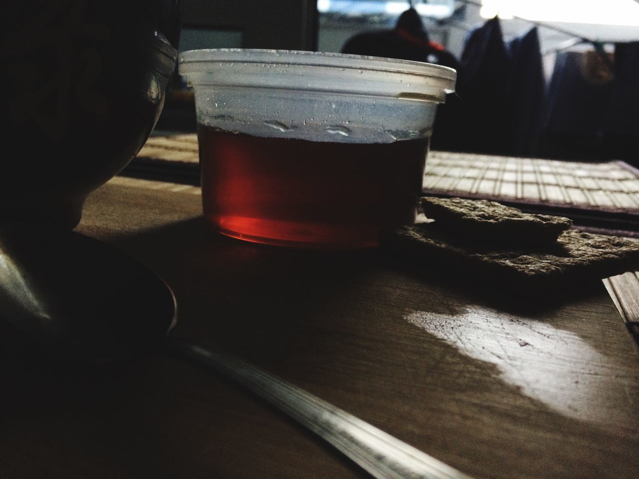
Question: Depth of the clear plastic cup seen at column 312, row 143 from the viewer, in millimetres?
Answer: 252 mm

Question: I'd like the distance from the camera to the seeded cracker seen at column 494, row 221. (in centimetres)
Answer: 25.5 cm

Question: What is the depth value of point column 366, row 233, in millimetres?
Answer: 259 mm

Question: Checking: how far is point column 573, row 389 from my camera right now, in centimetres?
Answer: 21.4 cm

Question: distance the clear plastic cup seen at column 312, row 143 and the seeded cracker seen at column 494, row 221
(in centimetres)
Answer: 6.8 cm

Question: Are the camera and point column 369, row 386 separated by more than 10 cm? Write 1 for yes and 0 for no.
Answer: 1

